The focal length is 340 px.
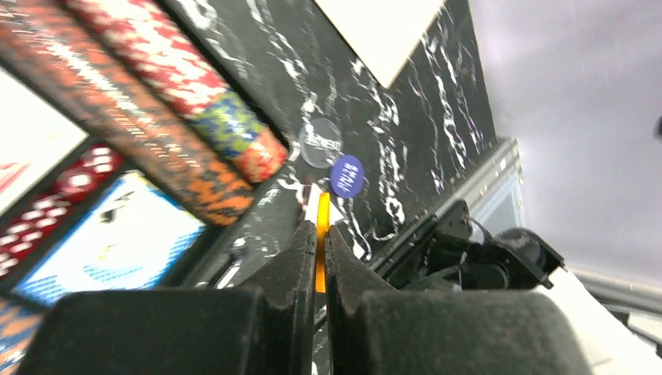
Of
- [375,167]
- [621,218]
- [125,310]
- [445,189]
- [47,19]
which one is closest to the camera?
[125,310]

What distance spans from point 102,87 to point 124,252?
10.6cm

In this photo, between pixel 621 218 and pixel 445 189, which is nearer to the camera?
pixel 445 189

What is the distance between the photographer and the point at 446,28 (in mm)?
463

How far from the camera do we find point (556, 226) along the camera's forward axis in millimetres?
640

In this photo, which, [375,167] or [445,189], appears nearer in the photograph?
[375,167]

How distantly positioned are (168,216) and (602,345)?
16.13 inches

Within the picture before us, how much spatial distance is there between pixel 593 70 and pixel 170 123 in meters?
0.556

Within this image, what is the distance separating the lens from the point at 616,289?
0.596 meters

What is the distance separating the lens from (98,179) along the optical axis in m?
0.212

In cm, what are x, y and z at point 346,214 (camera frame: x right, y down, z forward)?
(2.4, 2.7, 38.0)

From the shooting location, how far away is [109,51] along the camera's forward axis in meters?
0.204

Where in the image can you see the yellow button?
(320, 254)

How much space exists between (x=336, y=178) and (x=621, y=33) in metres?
0.420

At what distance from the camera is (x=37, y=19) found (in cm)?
17.5

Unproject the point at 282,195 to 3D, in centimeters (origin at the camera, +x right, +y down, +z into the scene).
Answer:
(-4.1, 0.5, 32.8)

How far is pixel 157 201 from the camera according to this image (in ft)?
0.765

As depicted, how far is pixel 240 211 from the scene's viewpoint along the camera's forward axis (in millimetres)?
251
